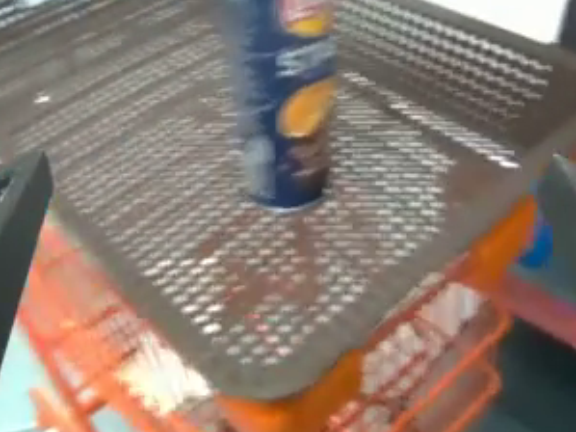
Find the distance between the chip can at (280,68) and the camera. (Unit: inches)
Roughly 14.8 in.
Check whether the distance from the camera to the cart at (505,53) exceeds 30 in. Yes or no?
No.
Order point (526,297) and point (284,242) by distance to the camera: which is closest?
Point (284,242).
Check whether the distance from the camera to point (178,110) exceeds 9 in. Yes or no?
Yes.
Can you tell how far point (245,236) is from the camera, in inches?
Roughly 18.3 in.
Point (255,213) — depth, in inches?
Roughly 18.8 in.
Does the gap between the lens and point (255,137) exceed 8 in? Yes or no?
Yes.
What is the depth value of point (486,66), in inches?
Roughly 19.6 in.
